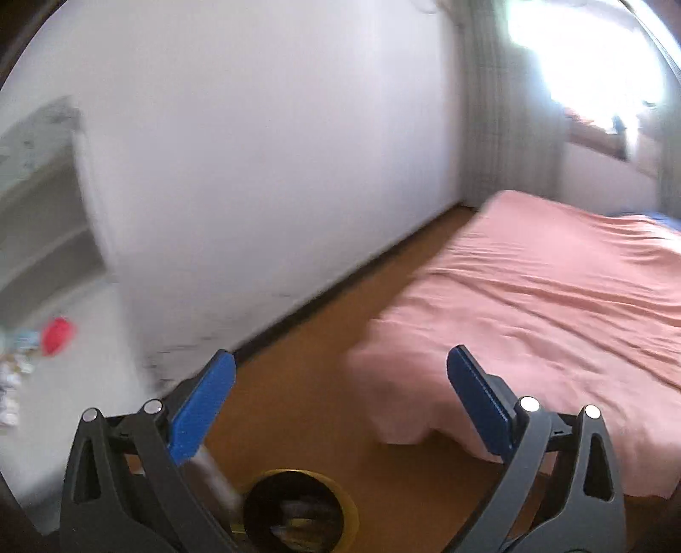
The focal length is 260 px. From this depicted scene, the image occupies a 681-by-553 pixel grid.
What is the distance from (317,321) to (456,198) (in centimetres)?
185.4

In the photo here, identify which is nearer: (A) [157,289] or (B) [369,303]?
(A) [157,289]

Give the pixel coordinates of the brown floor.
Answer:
(341, 332)

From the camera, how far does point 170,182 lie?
615mm

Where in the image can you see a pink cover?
(553, 298)

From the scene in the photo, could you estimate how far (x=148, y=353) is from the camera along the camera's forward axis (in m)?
0.72

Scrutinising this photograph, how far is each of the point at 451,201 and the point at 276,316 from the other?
1.90 metres

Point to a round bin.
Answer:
(298, 511)

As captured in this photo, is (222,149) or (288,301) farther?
(288,301)

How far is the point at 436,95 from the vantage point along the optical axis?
152.1cm

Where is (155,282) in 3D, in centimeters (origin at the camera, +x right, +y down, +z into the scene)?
(-60.6, -0.7, 68.4)

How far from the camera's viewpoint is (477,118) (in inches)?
76.59

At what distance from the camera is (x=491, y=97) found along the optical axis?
173.6 centimetres

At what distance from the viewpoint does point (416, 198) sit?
66.81 inches

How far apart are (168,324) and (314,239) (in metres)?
0.71

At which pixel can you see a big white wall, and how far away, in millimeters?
(277,170), 893 millimeters

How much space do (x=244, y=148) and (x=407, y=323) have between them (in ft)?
2.49

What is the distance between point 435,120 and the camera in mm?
1607

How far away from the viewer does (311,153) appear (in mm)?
974

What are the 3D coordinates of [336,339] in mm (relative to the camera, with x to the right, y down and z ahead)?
(-34, 246, 1154)

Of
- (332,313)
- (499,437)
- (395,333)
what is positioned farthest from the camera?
(332,313)
